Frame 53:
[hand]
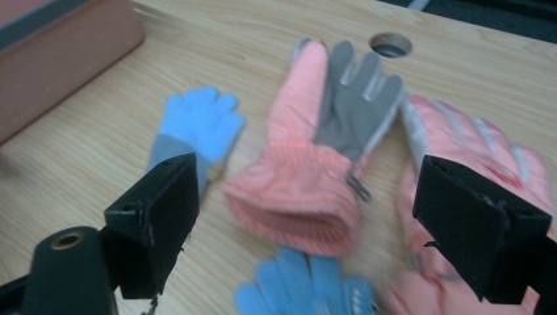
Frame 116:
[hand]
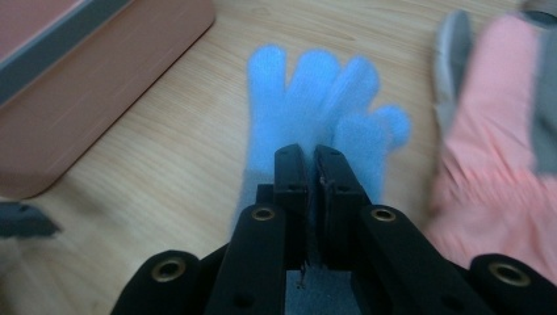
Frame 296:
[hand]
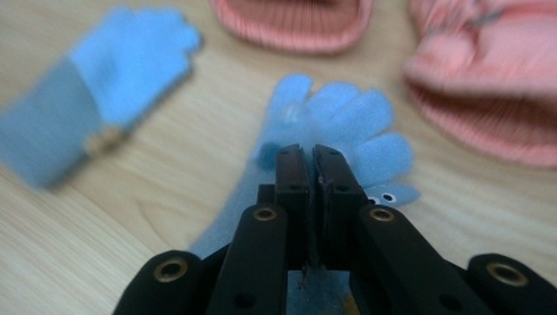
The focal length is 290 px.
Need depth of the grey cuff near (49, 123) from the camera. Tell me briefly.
Close to 145 mm.

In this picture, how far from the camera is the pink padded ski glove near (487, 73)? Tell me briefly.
Looks like 116 mm.

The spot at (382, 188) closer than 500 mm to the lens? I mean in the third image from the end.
yep

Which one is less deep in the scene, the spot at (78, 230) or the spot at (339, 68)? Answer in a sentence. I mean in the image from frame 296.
That would be the spot at (78, 230).

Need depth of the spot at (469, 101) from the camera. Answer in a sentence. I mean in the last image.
It's 140 mm away.

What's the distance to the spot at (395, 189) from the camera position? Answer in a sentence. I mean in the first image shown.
It's about 234 mm away.

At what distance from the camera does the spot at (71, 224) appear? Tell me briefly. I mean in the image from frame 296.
Roughly 136 mm.

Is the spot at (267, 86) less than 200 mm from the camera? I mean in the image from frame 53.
nope

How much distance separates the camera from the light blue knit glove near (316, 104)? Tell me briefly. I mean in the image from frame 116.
Roughly 126 mm from the viewpoint.

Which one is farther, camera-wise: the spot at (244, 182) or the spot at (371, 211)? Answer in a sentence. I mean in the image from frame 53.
I'd go with the spot at (371, 211).

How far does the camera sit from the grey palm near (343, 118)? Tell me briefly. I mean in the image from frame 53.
232 mm, roughly.

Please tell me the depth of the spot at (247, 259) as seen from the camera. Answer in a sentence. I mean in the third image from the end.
The camera is 210 mm from the spot at (247, 259).

